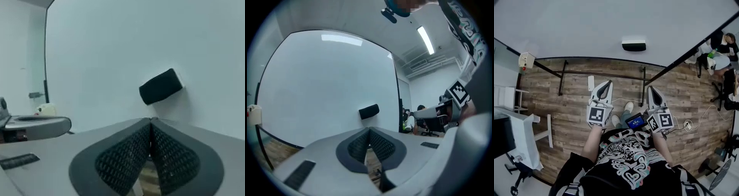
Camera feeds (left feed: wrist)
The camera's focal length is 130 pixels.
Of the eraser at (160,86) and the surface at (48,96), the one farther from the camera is the surface at (48,96).
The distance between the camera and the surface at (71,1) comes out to 541mm.
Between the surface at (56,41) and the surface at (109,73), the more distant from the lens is the surface at (56,41).
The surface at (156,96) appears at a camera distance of 291mm.
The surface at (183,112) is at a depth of 291mm.
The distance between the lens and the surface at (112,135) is 92mm.
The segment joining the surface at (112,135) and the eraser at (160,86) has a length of 213mm.
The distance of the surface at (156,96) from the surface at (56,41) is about 704mm.
